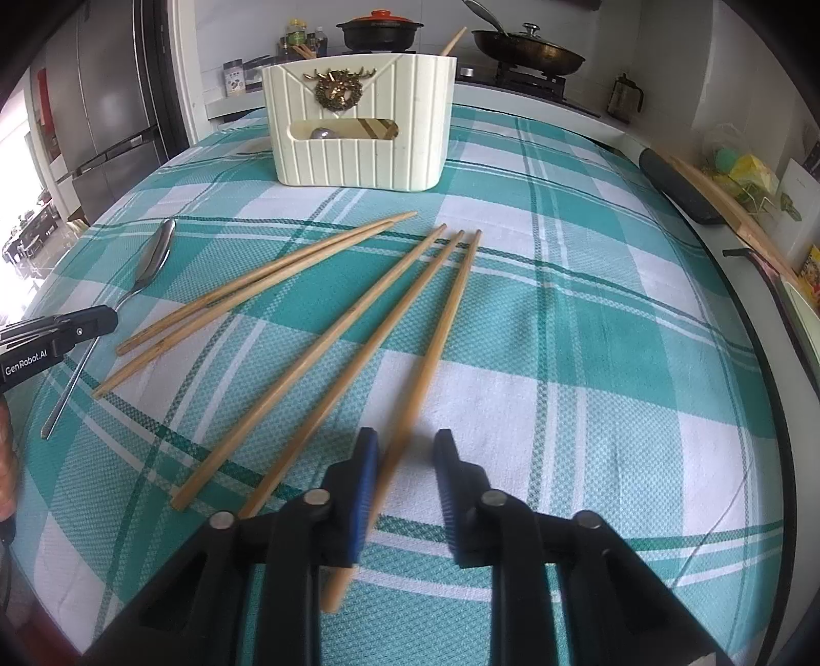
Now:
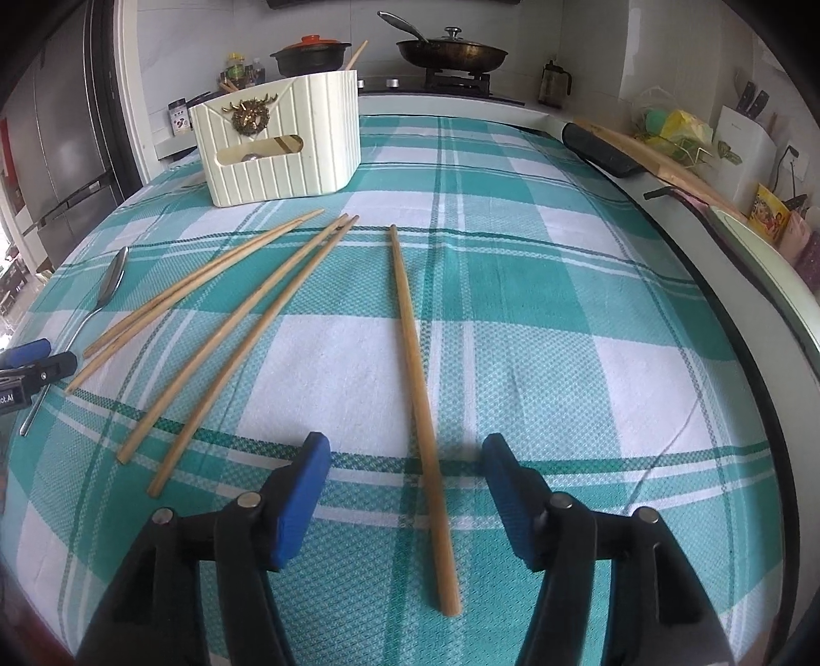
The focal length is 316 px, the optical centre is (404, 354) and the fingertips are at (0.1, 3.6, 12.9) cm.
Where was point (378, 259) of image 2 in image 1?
[488, 292]
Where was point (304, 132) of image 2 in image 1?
[401, 118]
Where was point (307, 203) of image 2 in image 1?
[393, 199]
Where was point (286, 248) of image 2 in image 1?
[376, 256]
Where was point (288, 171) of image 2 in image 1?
[375, 159]
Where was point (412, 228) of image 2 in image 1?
[517, 256]
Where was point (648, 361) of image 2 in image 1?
[715, 441]
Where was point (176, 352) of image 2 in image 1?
[243, 375]
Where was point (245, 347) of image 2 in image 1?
[340, 386]
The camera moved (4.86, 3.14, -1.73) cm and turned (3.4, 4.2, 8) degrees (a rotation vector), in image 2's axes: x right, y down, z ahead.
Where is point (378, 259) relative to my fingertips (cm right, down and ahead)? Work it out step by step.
In image 1: (488, 292)
Lens distortion: small
Corrected for the turn = (488, 292) rotated by (-3.4, -4.2, -8) degrees = (455, 303)
Disparity in x = 455 − 378 = 77 px
Pixels from centre = 455 − 404 = 51 px
Depth = (focal length × move right − pixels from centre × move ahead) ÷ disparity = (316 × 4.86 − 51 × (-1.73)) ÷ 77 = (1535.76 − (-88.23)) ÷ 77 = 1623.99 ÷ 77 = 21.1 cm
Right of the camera ≈ -1.8 cm
Down from the camera ≈ -6.6 cm
Offset = (right, down, depth) − fingertips = (-1.8, -6.6, 21.1) − (0.1, 3.6, 12.9) = (-1.9, -10.2, 8.2) cm
Between the fingers? no
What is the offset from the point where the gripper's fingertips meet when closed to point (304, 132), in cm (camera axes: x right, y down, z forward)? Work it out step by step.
In image 1: (401, 118)
Lens distortion: too large to triangulate
Depth ≈ 21.9 cm
Right of the camera ≈ -8.9 cm
Down from the camera ≈ -19.7 cm
Offset = (right, down, depth) − fingertips = (-8.9, -19.7, 21.9) − (0.1, 3.6, 12.9) = (-9.0, -23.3, 9.0) cm
Between the fingers? no
